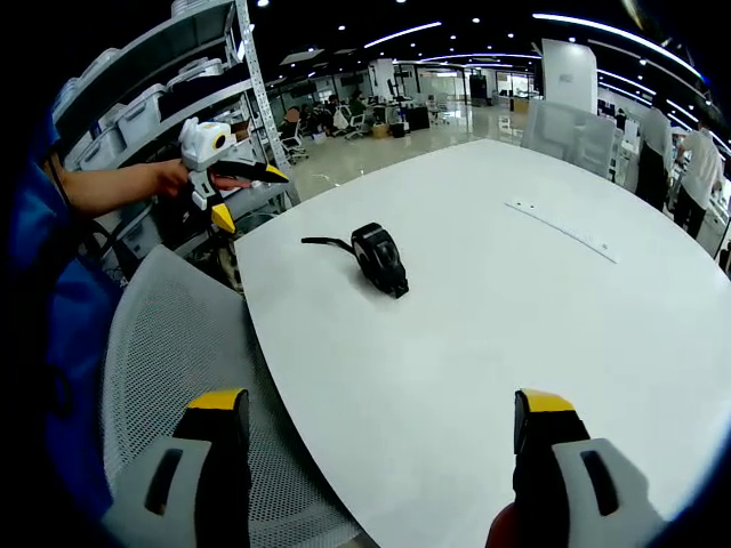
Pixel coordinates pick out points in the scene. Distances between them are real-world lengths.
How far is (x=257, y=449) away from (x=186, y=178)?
38.4 centimetres

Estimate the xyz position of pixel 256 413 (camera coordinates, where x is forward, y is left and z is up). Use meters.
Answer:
(0.246, 0.149, -0.167)

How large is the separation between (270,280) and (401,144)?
411.9 cm

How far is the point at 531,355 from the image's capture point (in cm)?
24.2

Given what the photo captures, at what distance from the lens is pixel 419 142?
370.1cm

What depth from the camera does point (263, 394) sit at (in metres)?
0.28

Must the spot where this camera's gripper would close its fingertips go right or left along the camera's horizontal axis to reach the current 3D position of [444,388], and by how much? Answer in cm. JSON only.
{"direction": "right", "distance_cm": 7.4}

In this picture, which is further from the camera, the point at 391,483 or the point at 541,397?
the point at 391,483

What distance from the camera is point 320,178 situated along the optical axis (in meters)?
3.22

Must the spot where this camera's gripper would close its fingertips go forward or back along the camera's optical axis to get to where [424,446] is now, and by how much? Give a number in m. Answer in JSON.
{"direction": "forward", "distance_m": 0.074}

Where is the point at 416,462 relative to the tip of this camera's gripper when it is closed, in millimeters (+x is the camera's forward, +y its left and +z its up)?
(64, -38, -119)

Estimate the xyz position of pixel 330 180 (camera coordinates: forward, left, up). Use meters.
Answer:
(3.078, 0.597, 1.368)

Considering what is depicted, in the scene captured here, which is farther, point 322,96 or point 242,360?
point 322,96

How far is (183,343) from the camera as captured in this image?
8.48 inches

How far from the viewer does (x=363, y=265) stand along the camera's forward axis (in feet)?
1.22

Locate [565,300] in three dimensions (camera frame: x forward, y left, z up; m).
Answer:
(0.280, -0.287, -0.030)

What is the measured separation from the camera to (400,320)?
0.32m

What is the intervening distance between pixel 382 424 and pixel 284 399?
124 mm

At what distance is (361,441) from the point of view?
0.21 metres

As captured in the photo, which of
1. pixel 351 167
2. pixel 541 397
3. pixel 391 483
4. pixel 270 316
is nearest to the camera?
pixel 541 397

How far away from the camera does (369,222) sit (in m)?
0.51

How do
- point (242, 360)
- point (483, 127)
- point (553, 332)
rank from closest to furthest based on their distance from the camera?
point (553, 332)
point (242, 360)
point (483, 127)

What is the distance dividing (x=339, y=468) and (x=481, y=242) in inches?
15.98

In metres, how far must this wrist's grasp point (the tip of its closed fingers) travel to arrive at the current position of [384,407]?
0.14

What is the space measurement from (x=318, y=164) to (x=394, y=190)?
147.00 inches

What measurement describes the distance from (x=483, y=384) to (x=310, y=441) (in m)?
0.20
